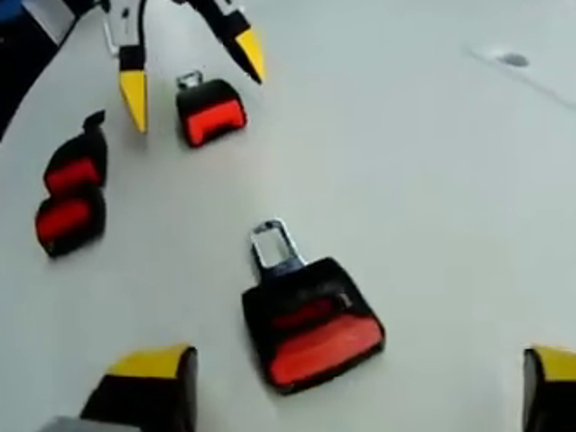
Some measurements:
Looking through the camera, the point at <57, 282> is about 204 mm away.
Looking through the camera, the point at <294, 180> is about 233 mm away.
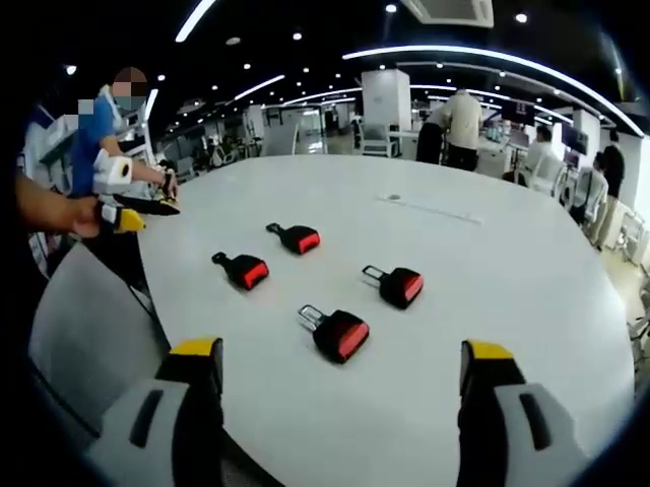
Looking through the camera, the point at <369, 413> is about 153 mm away.
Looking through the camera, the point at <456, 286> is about 276 mm away.
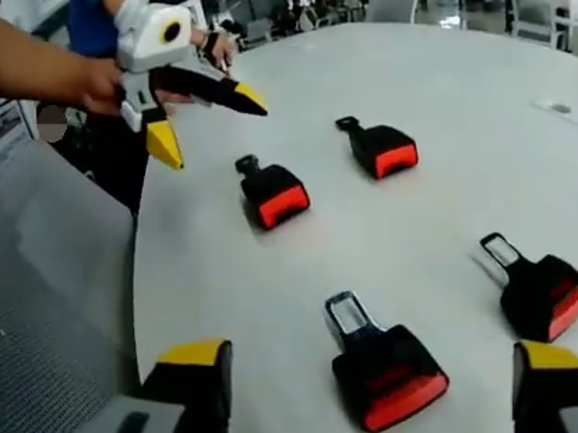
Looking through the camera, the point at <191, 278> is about 249 mm away.
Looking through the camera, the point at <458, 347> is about 137 mm away.
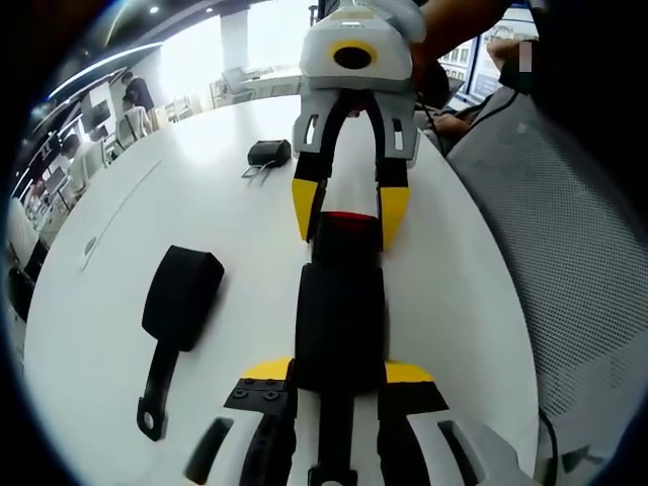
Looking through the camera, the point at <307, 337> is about 101 mm away.
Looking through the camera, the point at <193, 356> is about 116 mm away.
